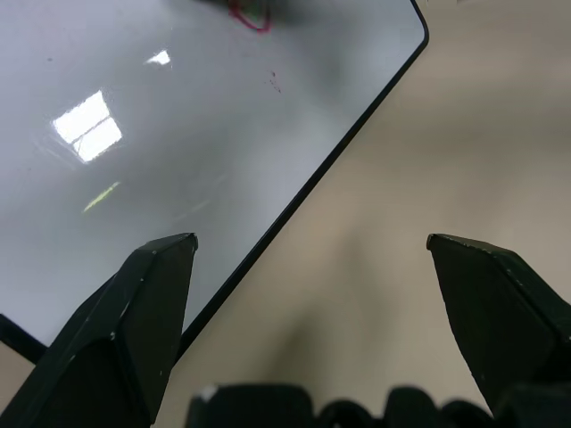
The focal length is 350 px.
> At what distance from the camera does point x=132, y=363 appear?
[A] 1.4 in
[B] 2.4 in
B
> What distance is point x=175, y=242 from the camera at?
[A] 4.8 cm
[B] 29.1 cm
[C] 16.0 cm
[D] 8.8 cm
D
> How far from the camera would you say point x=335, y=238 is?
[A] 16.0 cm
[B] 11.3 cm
A
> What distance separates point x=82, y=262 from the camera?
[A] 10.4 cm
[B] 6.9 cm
A
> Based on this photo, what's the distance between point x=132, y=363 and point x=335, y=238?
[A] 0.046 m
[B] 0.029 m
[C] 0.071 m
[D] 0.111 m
D
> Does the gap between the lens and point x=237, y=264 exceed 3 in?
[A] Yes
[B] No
A
